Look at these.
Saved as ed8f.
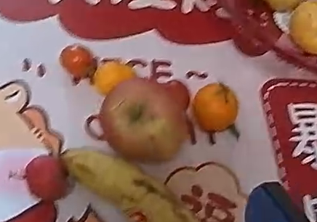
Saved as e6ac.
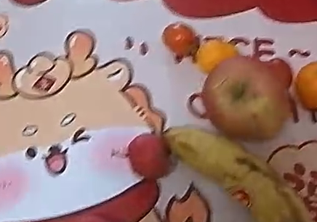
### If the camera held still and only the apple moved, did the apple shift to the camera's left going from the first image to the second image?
no

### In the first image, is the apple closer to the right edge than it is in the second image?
no

